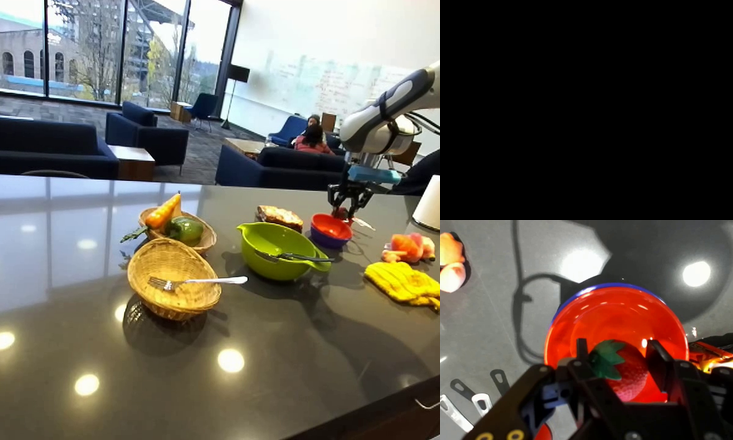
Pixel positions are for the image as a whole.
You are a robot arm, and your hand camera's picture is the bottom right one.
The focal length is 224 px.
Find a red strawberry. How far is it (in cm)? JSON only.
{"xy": [628, 374], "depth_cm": 15.1}
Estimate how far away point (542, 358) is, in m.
0.296
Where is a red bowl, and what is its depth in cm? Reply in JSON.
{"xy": [596, 322], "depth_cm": 25.9}
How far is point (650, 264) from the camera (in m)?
0.244
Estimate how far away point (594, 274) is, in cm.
25.3
